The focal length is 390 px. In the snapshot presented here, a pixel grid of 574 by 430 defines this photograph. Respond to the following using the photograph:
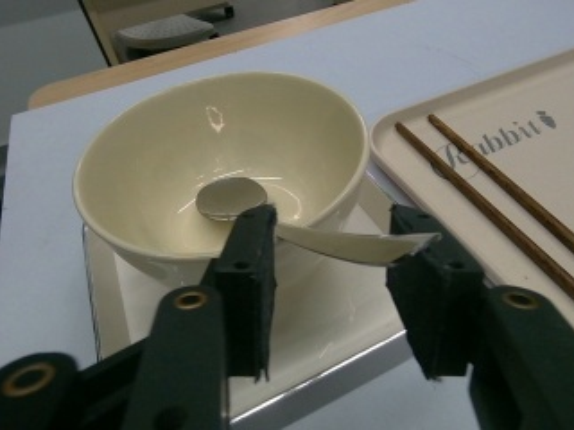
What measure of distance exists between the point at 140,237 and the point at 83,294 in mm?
53

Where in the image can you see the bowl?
(217,162)

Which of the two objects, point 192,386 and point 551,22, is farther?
point 551,22

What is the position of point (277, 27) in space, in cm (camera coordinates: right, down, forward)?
(-1.1, -21.9, 45.3)

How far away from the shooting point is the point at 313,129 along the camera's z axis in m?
0.196

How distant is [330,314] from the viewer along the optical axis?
176 mm

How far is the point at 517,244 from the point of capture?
19.0cm

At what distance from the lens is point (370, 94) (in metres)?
0.301

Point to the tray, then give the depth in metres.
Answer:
(540,180), 0.219 metres

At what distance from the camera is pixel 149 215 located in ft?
0.631

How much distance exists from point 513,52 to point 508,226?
21.1cm

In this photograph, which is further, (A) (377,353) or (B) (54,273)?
(B) (54,273)

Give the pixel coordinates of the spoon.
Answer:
[347,246]

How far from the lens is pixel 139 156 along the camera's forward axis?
0.627ft

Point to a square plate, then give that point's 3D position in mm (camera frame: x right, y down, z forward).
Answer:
(334, 330), at (21, 51, 170)

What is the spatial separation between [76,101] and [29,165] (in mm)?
85

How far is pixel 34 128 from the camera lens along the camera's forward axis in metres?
0.314

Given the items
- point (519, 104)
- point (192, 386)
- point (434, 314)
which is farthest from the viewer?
point (519, 104)

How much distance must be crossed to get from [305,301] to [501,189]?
13.1 cm

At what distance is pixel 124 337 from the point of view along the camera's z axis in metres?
0.175

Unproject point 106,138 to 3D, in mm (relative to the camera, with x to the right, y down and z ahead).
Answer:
(-81, -34, 176)
